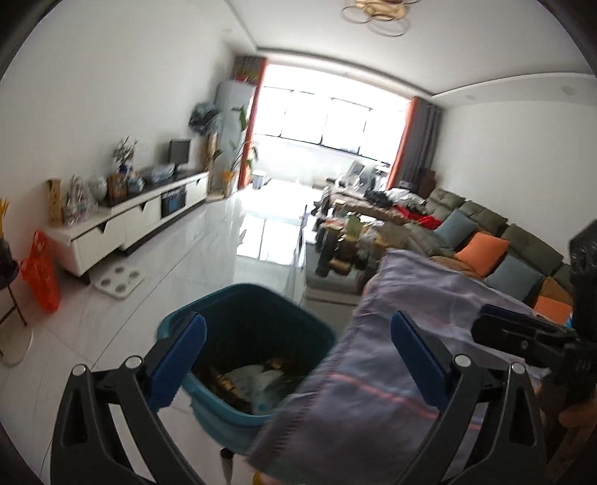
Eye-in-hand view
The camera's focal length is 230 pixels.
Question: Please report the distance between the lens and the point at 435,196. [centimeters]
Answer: Somewhere near 249.9 cm.

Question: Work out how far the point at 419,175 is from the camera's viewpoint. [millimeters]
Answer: 3057 mm from the camera.

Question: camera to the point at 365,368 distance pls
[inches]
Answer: About 6.8 in.

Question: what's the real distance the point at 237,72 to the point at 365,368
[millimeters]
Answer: Estimated: 3642 mm.

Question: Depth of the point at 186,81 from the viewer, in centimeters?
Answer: About 177.4 cm.

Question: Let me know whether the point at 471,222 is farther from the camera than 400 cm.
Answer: no

